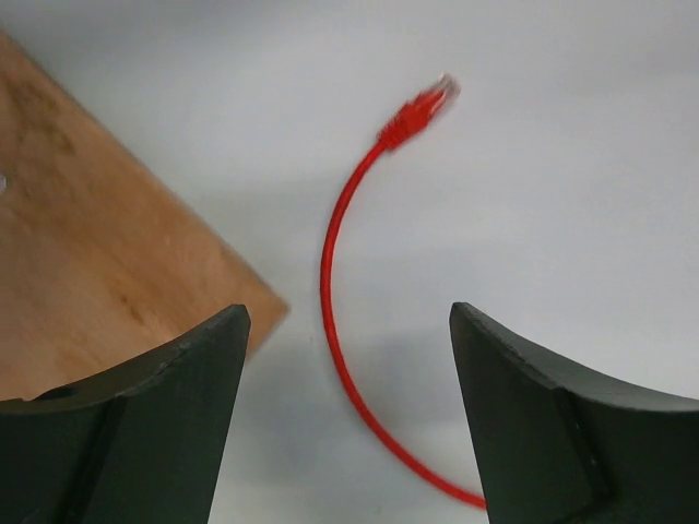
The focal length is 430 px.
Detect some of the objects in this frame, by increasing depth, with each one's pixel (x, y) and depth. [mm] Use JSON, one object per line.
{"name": "red ethernet cable", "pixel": [417, 114], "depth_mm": 201}
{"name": "brown wooden board", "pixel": [102, 266], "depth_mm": 224}

